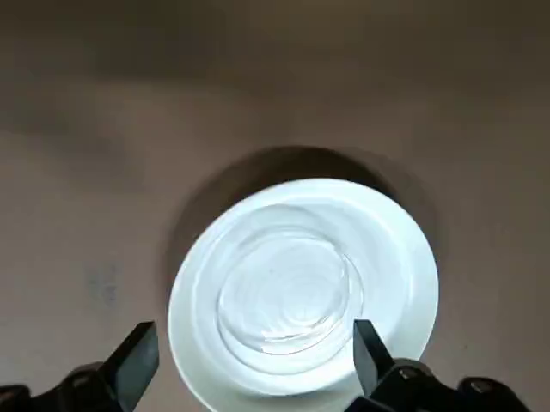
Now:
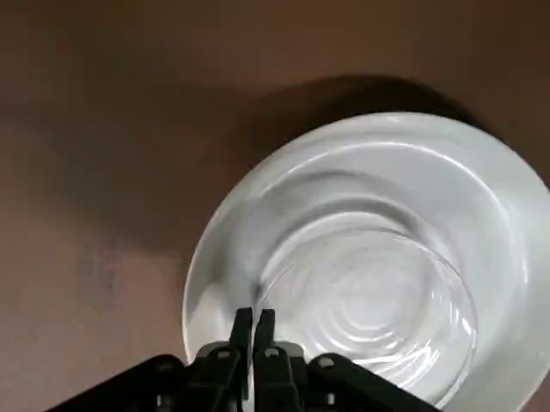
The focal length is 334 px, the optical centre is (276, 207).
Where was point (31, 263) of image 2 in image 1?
[50, 284]
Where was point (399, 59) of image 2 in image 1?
[322, 136]
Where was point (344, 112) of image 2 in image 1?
[284, 172]
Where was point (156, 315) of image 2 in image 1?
[146, 319]
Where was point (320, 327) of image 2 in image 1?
[269, 324]
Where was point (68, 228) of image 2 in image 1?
[80, 258]
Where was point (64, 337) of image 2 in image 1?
[74, 339]
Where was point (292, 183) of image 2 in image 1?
[247, 223]
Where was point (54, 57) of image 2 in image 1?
[73, 136]
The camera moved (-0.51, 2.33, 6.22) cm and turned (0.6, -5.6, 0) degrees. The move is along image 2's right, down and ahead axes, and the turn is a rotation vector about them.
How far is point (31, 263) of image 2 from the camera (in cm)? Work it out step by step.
In image 1: (50, 284)
Lens distortion: small
Without the rotation = (50, 284) rotated by (-0.6, 5.6, 0) degrees = (94, 283)
Disparity in x = 94 − 31 = 63 px
Pixels from centre = 94 − 276 = -182 px
Depth = (focal length × move right − pixels from centre × move ahead) ÷ disparity = (334 × (-0.51) − (-182) × 6.22) ÷ 63 = (-170.34 − (-1132.04)) ÷ 63 = 961.7 ÷ 63 = 15.3 cm
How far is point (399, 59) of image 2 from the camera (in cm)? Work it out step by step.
In image 1: (322, 136)
Lens distortion: small
Without the rotation = (322, 136) rotated by (-0.6, 5.6, 0) degrees = (356, 138)
Disparity in y = 138 − 59 = 79 px
Pixels from centre = 138 − 207 = -69 px
Depth = (focal length × move down − pixels from centre × move ahead) ÷ disparity = (334 × 2.33 − (-69) × 6.22) ÷ 79 = (778.22 − (-429.18)) ÷ 79 = 1207.4 ÷ 79 = 15.3 cm
